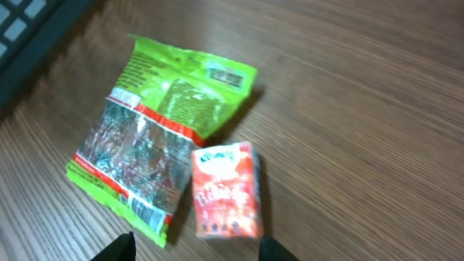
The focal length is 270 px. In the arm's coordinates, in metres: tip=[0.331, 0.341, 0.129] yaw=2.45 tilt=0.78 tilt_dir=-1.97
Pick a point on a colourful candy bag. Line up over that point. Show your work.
Colourful candy bag: pixel (181, 90)
Spot straight below the gripper: (242, 239)
Offset right in the image ≈ -0.048 m
Offset up in the image ≈ 0.133 m
Image right, in the arm's axes = (cos(yaw), sin(yaw)) = (cos(2.45), sin(2.45)) = (-0.770, 0.638)
Image up, in the arm's axes = (-sin(yaw), cos(yaw)) = (-0.638, -0.770)
Move = offset right * image right + offset up * image up = -0.048 * (-0.770, 0.638) + 0.133 * (-0.638, -0.770) = (-0.048, -0.133) m
Target = tip + move = (0.331, 0.341) + (-0.048, -0.133) = (0.283, 0.208) m
Distance to move = sqrt((-0.048)^2 + (-0.133)^2) = 0.141 m
Already lined up (within 0.02 m)? 0.141 >= 0.02, so no
